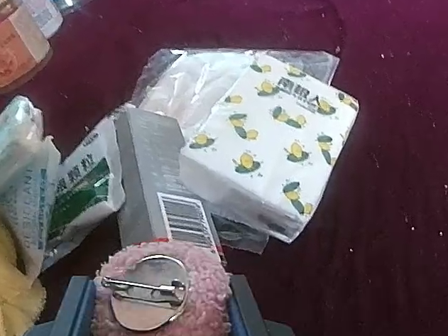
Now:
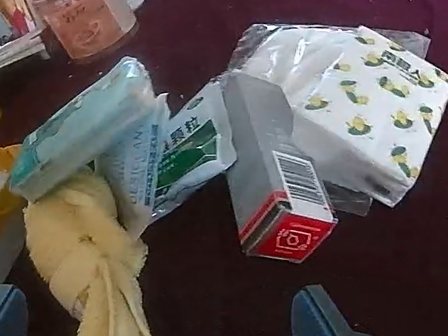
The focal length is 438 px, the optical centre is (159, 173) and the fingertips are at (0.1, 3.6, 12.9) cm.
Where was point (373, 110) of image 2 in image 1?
[264, 145]
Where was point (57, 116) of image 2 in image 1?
out of view
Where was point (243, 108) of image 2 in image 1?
[131, 147]
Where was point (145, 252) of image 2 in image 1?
[44, 295]
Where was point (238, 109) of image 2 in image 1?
[127, 148]
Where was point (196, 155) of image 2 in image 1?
[88, 197]
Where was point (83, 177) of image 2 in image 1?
out of view
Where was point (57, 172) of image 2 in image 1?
out of view
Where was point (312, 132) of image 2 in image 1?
[198, 172]
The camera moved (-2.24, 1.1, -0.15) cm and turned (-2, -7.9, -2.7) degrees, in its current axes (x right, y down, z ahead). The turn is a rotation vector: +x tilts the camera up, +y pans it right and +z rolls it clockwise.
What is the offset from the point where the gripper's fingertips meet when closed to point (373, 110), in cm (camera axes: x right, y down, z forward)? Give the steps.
In image 1: (264, 145)
Lens distortion: too large to triangulate
Estimated depth ~ 15.7 cm
Right of the camera ~ 8.5 cm
Down from the camera ~ -2.5 cm
From the fingertips = (right, down, depth) - fingertips = (8.5, -2.5, 15.7) - (0.1, 3.6, 12.9) = (8.4, -6.1, 2.8) cm
If I closed now, would that point be between the fingertips? no
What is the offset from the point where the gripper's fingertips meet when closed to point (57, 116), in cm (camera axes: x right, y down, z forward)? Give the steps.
In image 1: out of view, so can't triangulate
Estimated depth ~ 19.5 cm
Right of the camera = (x - centre x) * depth / focal length = (57 - 159) * 19.5 / 438 = -4.5 cm
Down from the camera = (y - centre y) * depth / focal length = (116 - 173) * 19.5 / 438 = -2.5 cm
From the fingertips = (right, down, depth) - fingertips = (-4.5, -2.5, 19.5) - (0.1, 3.6, 12.9) = (-4.6, -6.1, 6.6) cm
If I closed now, would that point be between the fingertips? no
